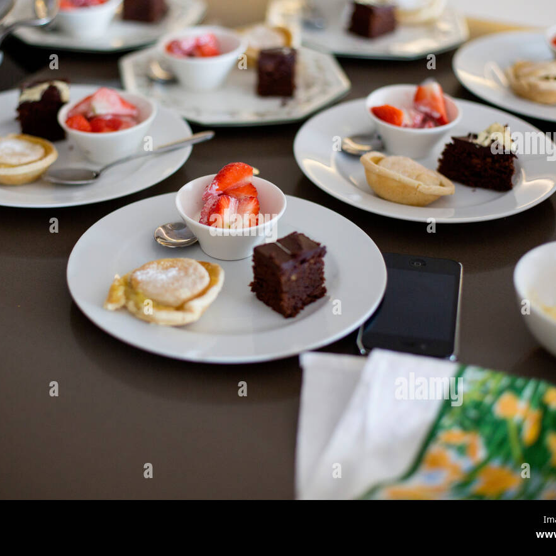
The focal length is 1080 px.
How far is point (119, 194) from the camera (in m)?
0.773
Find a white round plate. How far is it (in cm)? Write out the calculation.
Location: (234, 300)
Edges: (68, 278), (382, 294)
Apparent size = √((382 - 68)² + (294 - 278)²) = 314 px
Physical size ≈ 19.5 cm
Depth = focal length × physical size / apparent size = 1080 × 19.5 / 314 = 67.1 cm
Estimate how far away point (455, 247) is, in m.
0.738
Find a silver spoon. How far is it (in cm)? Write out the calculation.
Location: (95, 174)
Edges: (42, 177), (214, 133)
Apparent size = √((214 - 42)² + (177 - 133)²) = 178 px
Physical size ≈ 13.2 cm
Depth = focal length × physical size / apparent size = 1080 × 13.2 / 178 = 80.1 cm
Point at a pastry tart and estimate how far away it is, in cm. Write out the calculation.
Location: (167, 290)
Edges: (104, 300), (223, 283)
Apparent size = √((223 - 104)² + (300 - 283)²) = 120 px
Physical size ≈ 7.3 cm
Depth = focal length × physical size / apparent size = 1080 × 7.3 / 120 = 65.7 cm
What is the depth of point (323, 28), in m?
1.068
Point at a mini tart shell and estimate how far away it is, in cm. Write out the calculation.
Location: (160, 311)
Edges: (104, 305), (217, 296)
Apparent size = √((217 - 104)² + (305 - 296)²) = 113 px
Physical size ≈ 6.9 cm
Depth = focal length × physical size / apparent size = 1080 × 6.9 / 113 = 65.9 cm
